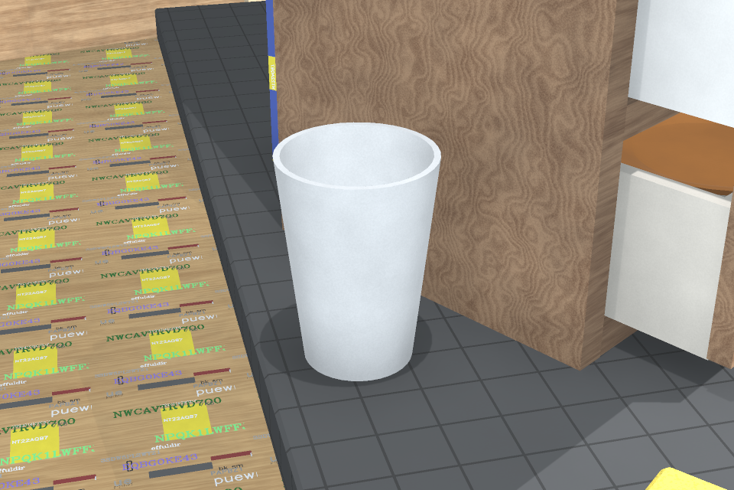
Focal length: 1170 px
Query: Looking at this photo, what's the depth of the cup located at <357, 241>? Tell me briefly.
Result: 49.2 centimetres, roughly.
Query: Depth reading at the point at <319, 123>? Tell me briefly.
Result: Estimated at 61.5 centimetres.
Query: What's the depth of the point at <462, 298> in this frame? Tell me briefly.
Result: 58.2 centimetres or so.
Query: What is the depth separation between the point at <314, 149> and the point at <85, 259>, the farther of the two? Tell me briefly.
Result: My estimate is 184.9 centimetres.
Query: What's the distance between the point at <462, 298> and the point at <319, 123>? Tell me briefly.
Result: It comes to 12.0 centimetres.
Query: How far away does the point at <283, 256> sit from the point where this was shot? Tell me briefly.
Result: Approximately 64.2 centimetres.
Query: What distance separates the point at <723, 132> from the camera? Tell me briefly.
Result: Maybe 73.7 centimetres.
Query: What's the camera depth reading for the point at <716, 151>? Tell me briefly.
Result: Roughly 71.0 centimetres from the viewpoint.
